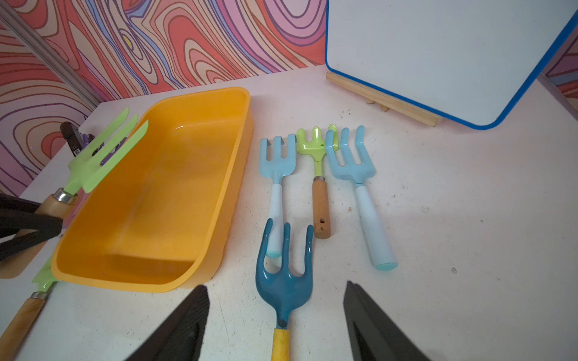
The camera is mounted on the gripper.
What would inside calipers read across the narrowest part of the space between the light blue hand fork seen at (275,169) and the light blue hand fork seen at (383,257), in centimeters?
5.2 cm
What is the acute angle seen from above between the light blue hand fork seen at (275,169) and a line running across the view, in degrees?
83°
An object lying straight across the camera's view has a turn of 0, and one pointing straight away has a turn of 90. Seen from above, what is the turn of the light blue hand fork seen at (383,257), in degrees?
88°
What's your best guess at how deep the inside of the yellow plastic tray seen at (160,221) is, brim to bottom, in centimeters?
6.9 cm
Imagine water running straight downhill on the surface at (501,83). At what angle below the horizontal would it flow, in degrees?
82°
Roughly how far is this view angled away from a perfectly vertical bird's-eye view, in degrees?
36°
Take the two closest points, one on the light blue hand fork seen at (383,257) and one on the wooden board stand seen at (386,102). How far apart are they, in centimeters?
3.8 cm
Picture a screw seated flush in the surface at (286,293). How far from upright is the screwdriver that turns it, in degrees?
20°
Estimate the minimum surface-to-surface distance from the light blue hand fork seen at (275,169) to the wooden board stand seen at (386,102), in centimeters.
12.9 cm
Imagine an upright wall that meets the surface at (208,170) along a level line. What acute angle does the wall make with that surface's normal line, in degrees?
1°
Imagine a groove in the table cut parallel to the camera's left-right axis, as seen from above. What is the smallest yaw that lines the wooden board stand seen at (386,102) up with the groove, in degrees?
47°
